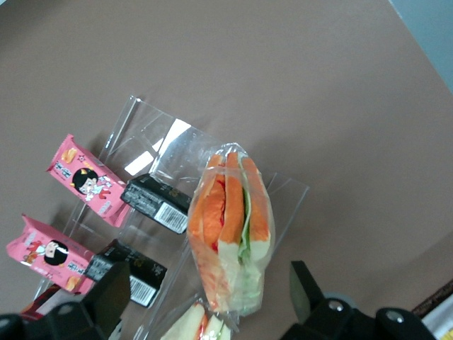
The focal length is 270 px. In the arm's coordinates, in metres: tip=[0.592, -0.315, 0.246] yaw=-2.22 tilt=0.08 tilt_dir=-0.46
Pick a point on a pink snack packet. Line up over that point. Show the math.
Pink snack packet: pixel (74, 166)
Spot straight below the gripper: (214, 253)
Error right in the image ≈ -0.188 m
Error up in the image ≈ 0.054 m
Image right, in the arm's axes = (cos(yaw), sin(yaw)) = (cos(-2.22), sin(-2.22)) = (-0.605, -0.797)
Image up, in the arm's axes = (-sin(yaw), cos(yaw)) = (0.797, -0.605)
Move = error right × image right + error up × image up = -0.188 × (-0.605, -0.797) + 0.054 × (0.797, -0.605) = (0.157, 0.117) m
Target = tip + move = (0.592, -0.315) + (0.157, 0.117) = (0.749, -0.198) m
Length of the move = √(0.157² + 0.117²) = 0.196 m
Lined up before the move (within 0.02 m)? 0.196 ≥ 0.02, so no
